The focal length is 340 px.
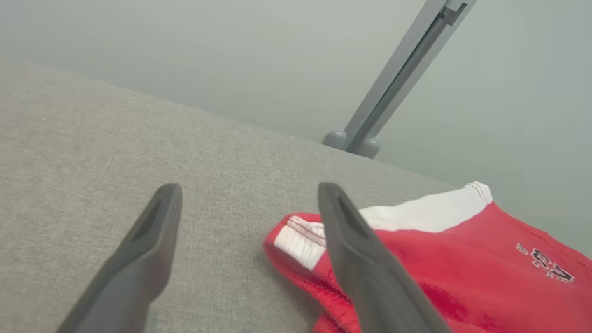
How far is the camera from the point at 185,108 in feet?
0.935

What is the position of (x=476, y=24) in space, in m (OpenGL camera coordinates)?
(0.274, 0.216, -0.551)

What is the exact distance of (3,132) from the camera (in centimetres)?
18.1

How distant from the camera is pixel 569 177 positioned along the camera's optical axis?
78.2 centimetres

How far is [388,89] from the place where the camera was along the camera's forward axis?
61.3 centimetres

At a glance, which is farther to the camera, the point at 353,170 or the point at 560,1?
the point at 560,1

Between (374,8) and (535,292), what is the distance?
434 millimetres

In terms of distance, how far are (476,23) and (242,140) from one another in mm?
459

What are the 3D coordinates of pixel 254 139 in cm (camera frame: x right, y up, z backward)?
(-3.6, 2.3, -29.3)

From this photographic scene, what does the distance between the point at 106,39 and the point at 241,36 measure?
204 millimetres

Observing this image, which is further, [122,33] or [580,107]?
[580,107]

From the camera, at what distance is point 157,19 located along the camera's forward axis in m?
0.476

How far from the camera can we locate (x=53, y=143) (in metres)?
0.192

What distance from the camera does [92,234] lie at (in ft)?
0.519

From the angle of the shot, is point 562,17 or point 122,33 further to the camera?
point 562,17

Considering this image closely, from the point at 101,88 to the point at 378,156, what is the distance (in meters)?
0.546

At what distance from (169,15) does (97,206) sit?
0.395 meters

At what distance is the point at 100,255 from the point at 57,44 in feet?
1.571

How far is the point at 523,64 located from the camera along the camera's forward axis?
60.2 centimetres

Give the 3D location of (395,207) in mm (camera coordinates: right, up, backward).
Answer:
(71, -30, -257)

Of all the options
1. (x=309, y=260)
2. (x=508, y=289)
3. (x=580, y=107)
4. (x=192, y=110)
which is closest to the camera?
(x=309, y=260)

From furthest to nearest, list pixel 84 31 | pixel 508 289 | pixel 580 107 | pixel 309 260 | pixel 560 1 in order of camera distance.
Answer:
pixel 580 107 > pixel 560 1 > pixel 84 31 > pixel 508 289 > pixel 309 260

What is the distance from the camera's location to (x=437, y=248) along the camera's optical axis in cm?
19.5
